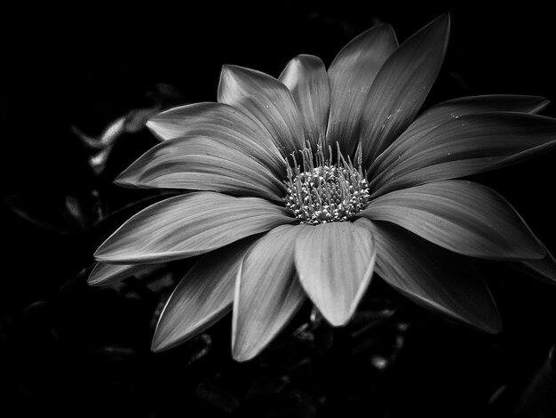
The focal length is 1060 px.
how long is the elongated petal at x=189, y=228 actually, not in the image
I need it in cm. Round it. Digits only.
3
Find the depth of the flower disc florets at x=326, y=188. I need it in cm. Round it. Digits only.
22
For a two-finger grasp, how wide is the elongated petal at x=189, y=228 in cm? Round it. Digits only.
1
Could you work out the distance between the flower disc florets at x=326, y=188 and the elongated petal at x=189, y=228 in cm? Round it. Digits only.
4
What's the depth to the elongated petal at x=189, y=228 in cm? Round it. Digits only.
19
